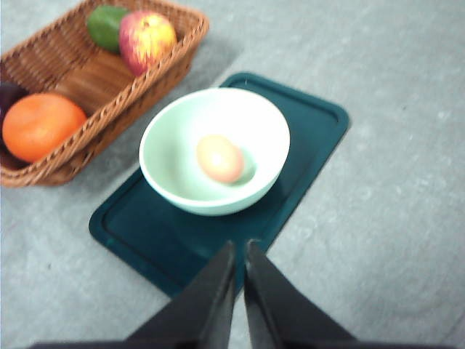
Operator: Ignore everything else; how wide is the red-yellow apple near column 147, row 34?
[A] 0.036 metres [B] 0.070 metres
Robot: B
Operator: Set the gripper width for the egg near column 220, row 159: how wide is it?
[A] 0.055 metres [B] 0.030 metres
Robot: A
Operator: Looking at this photo, what's the depth of the bowl near column 237, row 114?
[A] 0.095 metres [B] 0.340 metres [C] 0.180 metres
Robot: B
Operator: Edge to edge, how wide is the orange fruit near column 41, row 120?
[A] 0.148 metres [B] 0.075 metres
Robot: B
Operator: Distance from camera: which is greater, the tray near column 167, row 243 or the red-yellow apple near column 147, row 34?
[A] the red-yellow apple [B] the tray
Robot: A
Operator: Need depth of the orange fruit near column 41, row 120 from the camera.
[A] 0.166 metres [B] 0.318 metres [C] 0.087 metres [D] 0.045 metres
Robot: B
